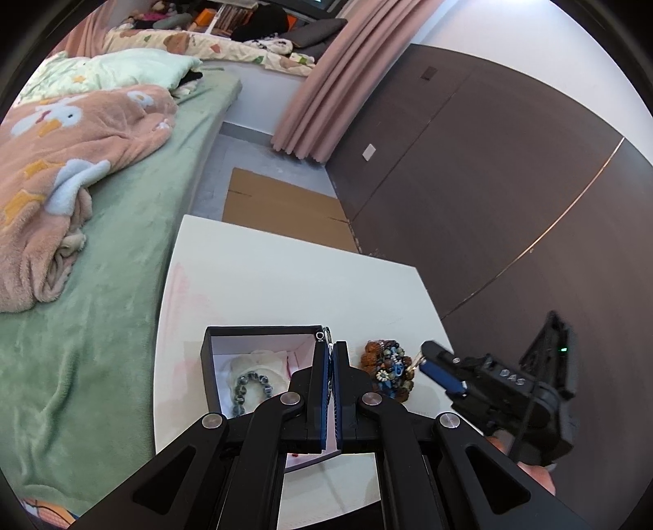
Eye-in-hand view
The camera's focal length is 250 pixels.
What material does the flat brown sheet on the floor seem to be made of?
Cardboard
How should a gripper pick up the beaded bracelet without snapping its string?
Gently, without pulling hard
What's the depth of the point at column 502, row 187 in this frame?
63.6 cm
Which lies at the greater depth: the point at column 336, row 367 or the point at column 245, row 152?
The point at column 245, row 152
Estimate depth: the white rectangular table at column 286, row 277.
31.9 cm
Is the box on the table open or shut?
Open
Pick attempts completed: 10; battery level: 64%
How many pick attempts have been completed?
10 pick attempts have been completed.
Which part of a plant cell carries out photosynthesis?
The chloroplast
